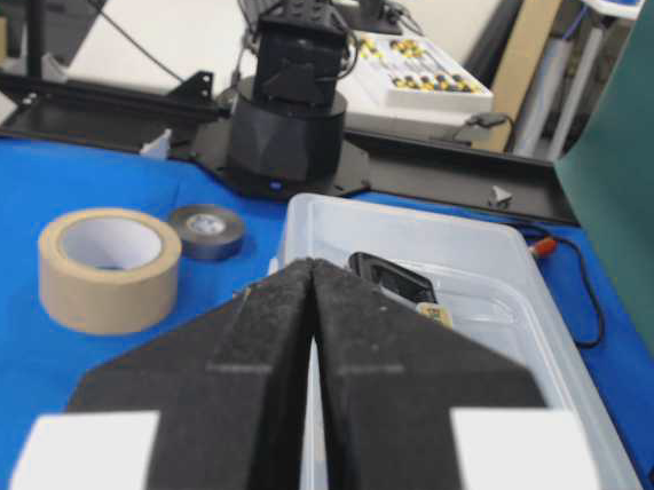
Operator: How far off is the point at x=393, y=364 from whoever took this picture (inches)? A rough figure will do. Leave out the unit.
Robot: 4
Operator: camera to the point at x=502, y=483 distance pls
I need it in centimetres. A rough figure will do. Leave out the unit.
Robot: 7
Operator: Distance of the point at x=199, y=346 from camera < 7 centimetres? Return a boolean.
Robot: false
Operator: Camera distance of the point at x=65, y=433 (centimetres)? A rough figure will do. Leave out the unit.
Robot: 8
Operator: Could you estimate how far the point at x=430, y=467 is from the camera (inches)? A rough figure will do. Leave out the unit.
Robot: 3
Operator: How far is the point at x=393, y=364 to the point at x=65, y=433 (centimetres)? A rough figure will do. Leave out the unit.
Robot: 4
